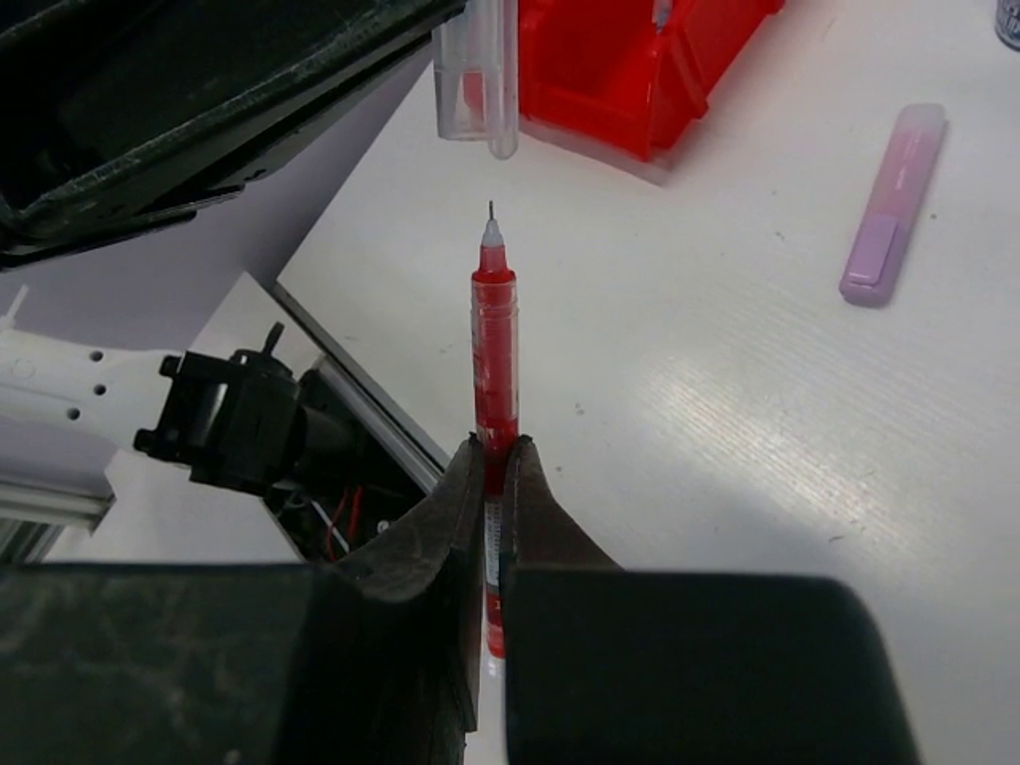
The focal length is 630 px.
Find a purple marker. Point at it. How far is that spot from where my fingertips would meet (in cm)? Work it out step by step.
Where the fingertips would meet: at (499, 458), depth: about 14.9 cm
Purple marker: at (909, 166), depth: about 33.2 cm
Forward = object depth - fingertip depth = 33.2 - 14.9 = 18.3 cm
Right of the fingertips: about 21.3 cm
Down from the fingertips: about -13.3 cm
Straight-line distance = sqrt(forward^2 + right^2 + down^2) = sqrt(18.3^2 + 21.3^2 + (-13.3)^2) = 31.1 cm
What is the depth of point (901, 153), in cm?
33.6
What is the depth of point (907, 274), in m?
0.325
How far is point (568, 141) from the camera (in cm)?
49.0
